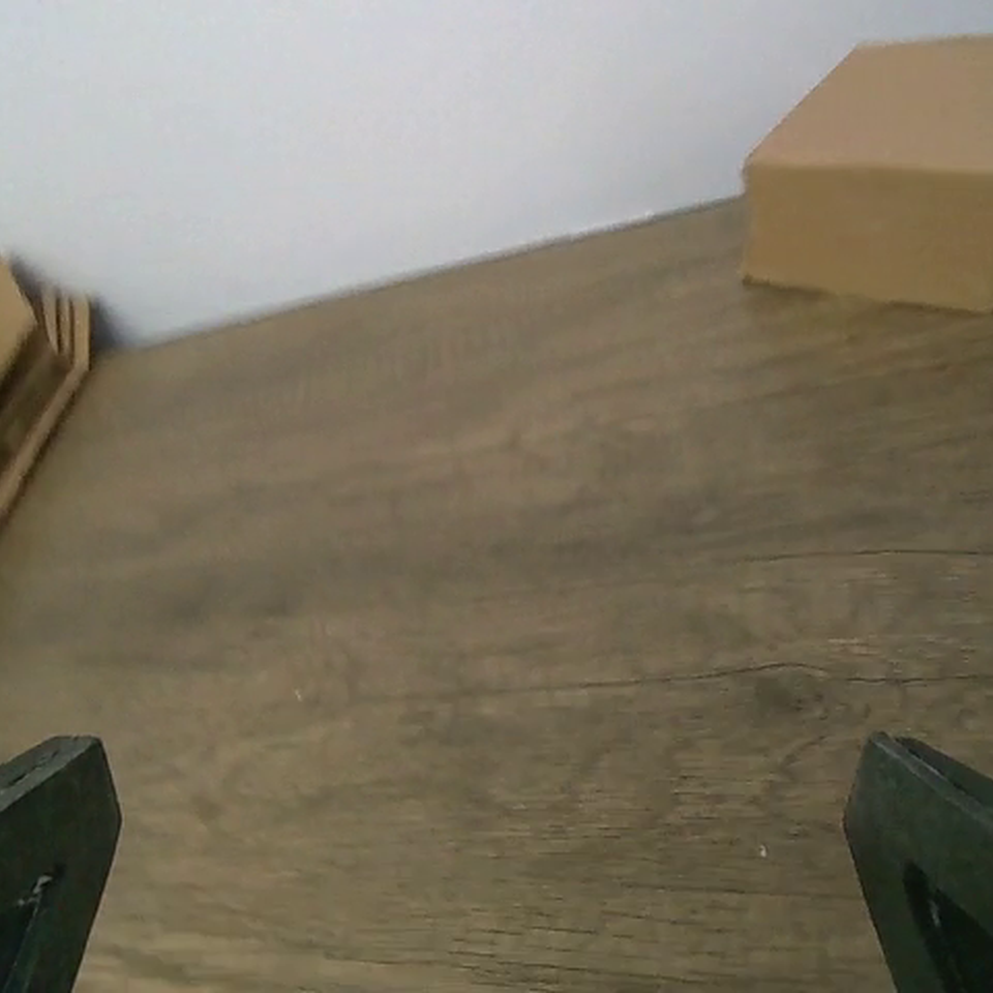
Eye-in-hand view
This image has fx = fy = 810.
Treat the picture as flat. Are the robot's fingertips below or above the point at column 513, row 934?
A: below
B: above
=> B
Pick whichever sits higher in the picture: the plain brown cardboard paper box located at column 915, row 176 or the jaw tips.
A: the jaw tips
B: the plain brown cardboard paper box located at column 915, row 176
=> B
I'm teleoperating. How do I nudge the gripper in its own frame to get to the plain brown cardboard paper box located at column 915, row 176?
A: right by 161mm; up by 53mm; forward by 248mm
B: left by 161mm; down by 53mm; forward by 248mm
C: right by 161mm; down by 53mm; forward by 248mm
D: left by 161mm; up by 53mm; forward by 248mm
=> A
